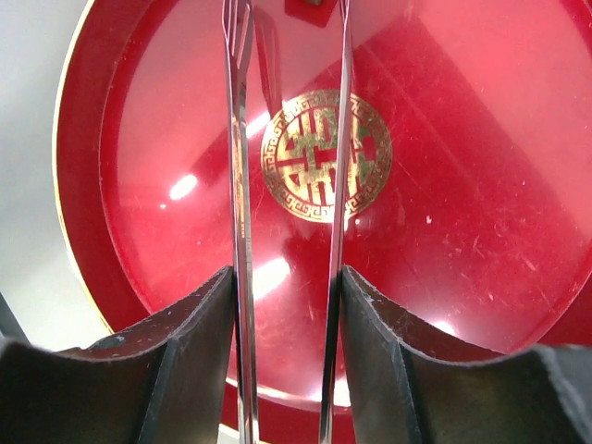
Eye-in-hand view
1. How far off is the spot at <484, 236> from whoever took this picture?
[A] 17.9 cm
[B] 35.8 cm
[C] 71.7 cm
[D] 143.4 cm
A
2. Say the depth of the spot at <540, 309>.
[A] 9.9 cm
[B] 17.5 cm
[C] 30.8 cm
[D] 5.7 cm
B
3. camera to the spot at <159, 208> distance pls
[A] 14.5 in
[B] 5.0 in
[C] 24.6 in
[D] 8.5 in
D
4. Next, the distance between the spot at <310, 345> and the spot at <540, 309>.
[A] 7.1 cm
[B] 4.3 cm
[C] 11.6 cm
C
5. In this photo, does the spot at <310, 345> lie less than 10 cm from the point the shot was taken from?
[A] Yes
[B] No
B
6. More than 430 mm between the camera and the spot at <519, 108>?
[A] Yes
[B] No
B
